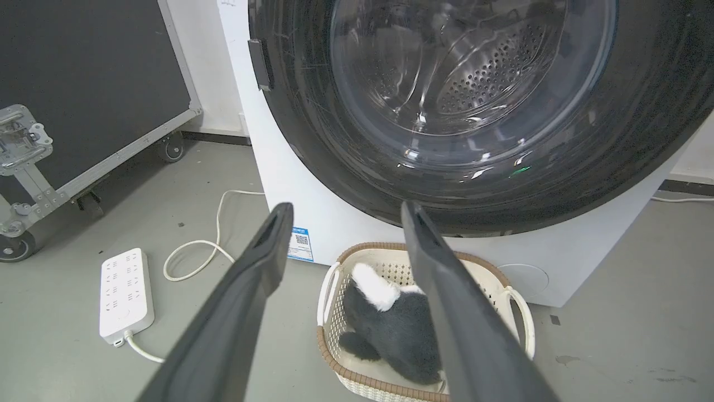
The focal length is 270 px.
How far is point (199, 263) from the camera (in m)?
0.683
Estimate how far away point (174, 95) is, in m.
0.996
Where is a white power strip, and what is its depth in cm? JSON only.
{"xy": [125, 296], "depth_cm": 58.7}
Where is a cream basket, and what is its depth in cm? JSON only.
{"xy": [390, 263], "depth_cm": 53.1}
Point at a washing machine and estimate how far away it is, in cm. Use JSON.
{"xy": [504, 110], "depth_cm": 37.1}
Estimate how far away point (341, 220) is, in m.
0.526
